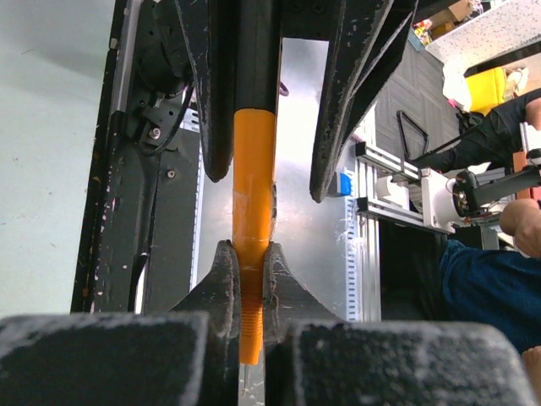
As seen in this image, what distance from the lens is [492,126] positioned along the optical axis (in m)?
2.058

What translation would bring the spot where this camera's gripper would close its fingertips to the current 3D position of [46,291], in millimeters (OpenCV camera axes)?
(-218, 71, 207)

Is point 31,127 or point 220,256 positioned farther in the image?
point 31,127

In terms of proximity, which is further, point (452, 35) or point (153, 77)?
point (452, 35)

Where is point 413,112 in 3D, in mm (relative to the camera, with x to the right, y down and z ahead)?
(1188, -748, 3048)

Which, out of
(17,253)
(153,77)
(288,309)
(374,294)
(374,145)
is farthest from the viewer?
(374,145)

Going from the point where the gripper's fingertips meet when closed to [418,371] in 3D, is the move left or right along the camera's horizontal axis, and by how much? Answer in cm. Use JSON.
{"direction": "right", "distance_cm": 2.0}

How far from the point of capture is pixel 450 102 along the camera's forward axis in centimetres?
369.6

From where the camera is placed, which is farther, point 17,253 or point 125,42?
point 125,42

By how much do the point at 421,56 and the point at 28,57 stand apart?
361.5 centimetres

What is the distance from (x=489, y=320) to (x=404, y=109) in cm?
236.8

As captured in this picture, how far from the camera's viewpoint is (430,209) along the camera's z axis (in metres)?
0.927

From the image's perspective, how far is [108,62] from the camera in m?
0.435

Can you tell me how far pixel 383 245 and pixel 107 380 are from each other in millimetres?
875

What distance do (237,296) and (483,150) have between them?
92.46 inches

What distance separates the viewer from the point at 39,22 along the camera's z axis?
0.386 metres

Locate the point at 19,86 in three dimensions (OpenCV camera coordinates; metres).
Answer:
(-0.259, -0.120, 0.365)

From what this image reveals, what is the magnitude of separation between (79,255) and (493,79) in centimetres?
416.3

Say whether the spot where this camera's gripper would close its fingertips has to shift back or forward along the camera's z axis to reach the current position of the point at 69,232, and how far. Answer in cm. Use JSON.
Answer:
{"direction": "forward", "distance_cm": 22.9}

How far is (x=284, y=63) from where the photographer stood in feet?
2.205

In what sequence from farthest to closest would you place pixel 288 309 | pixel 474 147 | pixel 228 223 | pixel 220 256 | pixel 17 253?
pixel 474 147 → pixel 228 223 → pixel 17 253 → pixel 220 256 → pixel 288 309

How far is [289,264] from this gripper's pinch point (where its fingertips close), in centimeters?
46.1

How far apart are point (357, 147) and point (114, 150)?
520 mm

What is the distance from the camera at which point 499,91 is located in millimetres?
3516

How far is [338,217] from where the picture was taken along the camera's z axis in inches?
28.09

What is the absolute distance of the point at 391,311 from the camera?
87.3 centimetres

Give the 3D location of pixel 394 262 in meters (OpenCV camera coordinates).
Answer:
(0.298, 0.144, 0.884)
